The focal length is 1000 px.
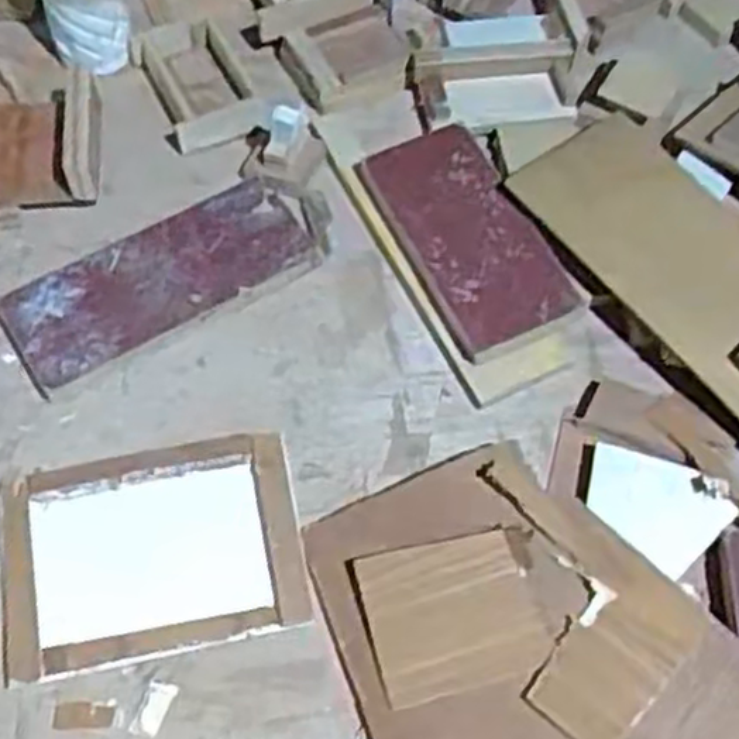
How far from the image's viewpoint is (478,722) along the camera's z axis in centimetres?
58.8

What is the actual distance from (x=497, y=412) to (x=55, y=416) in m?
0.31

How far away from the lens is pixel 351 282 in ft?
2.49

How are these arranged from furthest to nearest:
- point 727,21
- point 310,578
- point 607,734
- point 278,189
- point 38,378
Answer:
point 727,21 > point 278,189 > point 38,378 > point 310,578 > point 607,734

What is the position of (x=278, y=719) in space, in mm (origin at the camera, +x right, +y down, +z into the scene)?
(-55, 211, 607)

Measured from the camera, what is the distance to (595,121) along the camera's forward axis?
81.1 centimetres

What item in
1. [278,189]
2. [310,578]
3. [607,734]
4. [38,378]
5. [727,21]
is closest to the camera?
[607,734]

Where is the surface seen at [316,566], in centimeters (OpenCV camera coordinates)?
(-3.4, 12.6, 64.1)

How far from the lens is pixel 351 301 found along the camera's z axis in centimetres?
75.3

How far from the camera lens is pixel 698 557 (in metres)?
0.65

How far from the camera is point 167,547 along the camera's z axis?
68.4 cm

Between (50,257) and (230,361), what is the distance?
0.17 meters

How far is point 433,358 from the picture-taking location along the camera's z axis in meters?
0.74

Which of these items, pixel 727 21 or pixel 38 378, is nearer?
pixel 38 378

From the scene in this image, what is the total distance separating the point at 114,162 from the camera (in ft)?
2.72

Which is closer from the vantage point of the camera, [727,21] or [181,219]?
[181,219]

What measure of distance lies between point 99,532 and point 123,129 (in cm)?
36.0

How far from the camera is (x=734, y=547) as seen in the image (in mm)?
647

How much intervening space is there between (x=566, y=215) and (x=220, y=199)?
0.27 meters

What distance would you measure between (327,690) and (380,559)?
8.5cm

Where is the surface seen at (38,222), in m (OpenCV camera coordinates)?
(-0.259, -0.116, 0.782)

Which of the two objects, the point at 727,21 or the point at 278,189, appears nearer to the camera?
the point at 278,189

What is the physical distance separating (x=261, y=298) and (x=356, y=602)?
0.24 m
